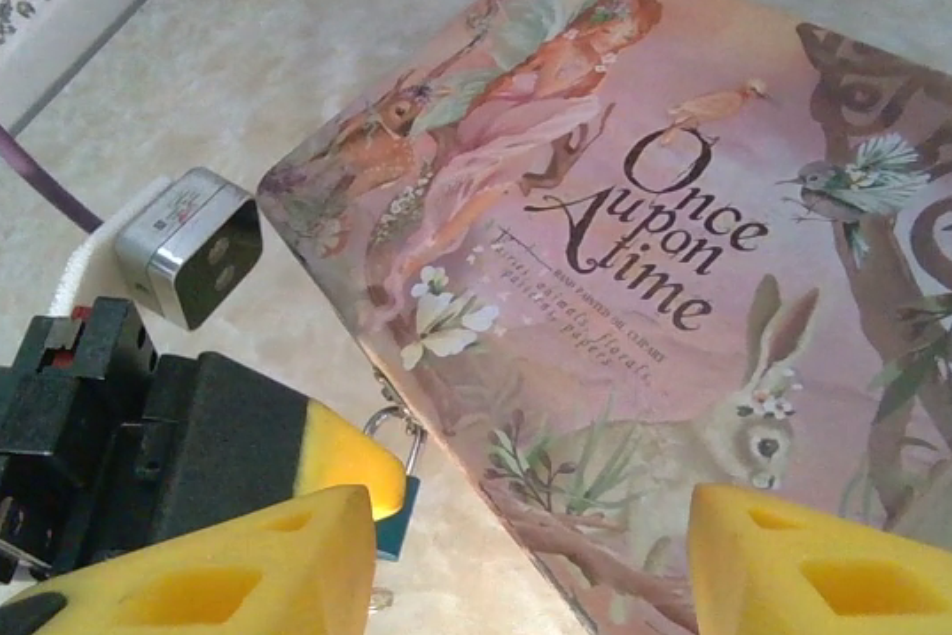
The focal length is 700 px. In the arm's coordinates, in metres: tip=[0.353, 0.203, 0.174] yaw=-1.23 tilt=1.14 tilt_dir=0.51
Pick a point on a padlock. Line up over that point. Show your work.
Padlock: pixel (394, 527)
Going straight down, the gripper lands at: (650, 620)
Gap right in the picture ≈ -0.079 m
Gap up in the picture ≈ 0.033 m
Picture right, in the arm's axes = (cos(yaw), sin(yaw)) = (cos(-1.23), sin(-1.23)) = (0.334, -0.942)
Picture up, in the arm's axes = (-sin(yaw), cos(yaw)) = (0.942, 0.334)
Move = gap right · picture right + gap up · picture up = -0.079 · (0.334, -0.942) + 0.033 · (0.942, 0.334) = (0.005, 0.085) m
New position = tip + move = (0.353, 0.203) + (0.005, 0.085) = (0.358, 0.288) m
Length of the move = √(0.005² + 0.085²) = 0.085 m
Lined up already (within 0.02 m)? 0.085 ≥ 0.02, so no
